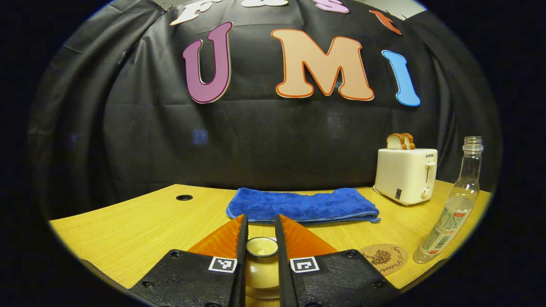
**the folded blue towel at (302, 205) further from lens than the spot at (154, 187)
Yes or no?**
no

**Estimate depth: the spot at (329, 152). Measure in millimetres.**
around 472 millimetres

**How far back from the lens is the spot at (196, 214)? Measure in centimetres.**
around 31.5 centimetres

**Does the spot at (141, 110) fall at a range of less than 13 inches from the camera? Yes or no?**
no

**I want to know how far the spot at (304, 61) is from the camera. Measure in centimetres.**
around 40.8 centimetres

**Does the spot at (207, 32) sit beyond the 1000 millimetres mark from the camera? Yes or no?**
no

